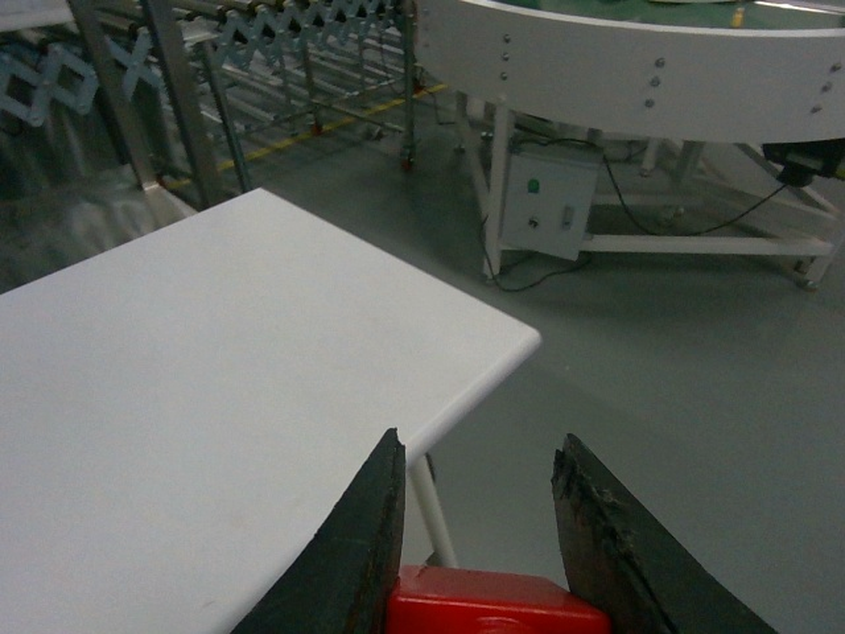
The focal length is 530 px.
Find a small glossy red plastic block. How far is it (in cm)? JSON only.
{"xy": [432, 600], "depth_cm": 7.4}
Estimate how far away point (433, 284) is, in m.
0.58
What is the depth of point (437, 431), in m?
0.44
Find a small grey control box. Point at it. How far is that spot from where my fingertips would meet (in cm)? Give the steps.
Where the fingertips would meet: at (477, 449), depth ≈ 10.1 cm
Small grey control box: at (552, 177), depth ≈ 150.8 cm
Ahead = object depth - fingertip depth = 150.8 - 10.1 = 140.7 cm
Right of the fingertips ≈ 33.9 cm
Down from the fingertips ≈ -45.9 cm
Total distance = √(ahead² + right² + down²) = √(140.7² + 33.9² + (-45.9)²) = 151.8 cm
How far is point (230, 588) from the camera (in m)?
0.34
